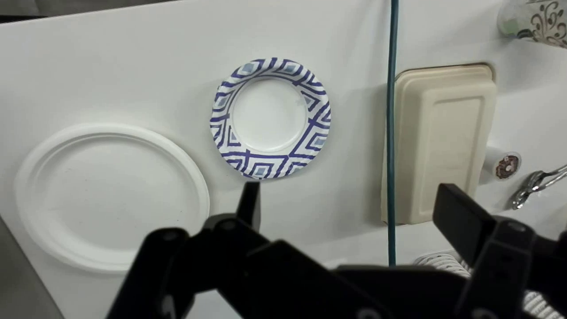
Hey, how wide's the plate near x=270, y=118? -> 14.9 cm
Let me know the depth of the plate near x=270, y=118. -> 42.9 cm
